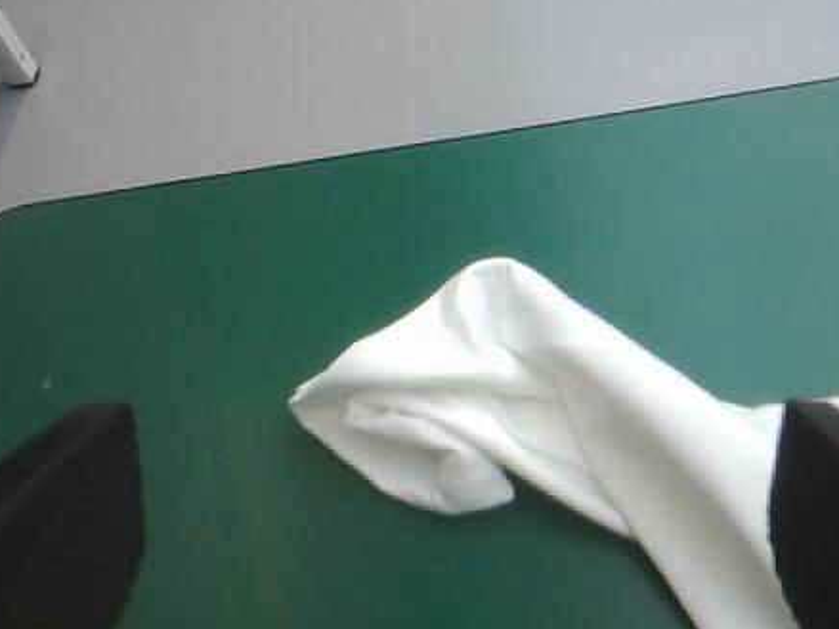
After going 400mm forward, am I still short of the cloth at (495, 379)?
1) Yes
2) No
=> 2
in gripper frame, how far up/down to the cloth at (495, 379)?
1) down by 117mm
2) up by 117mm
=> 1
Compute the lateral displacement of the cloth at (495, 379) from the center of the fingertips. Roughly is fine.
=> Right by 17mm
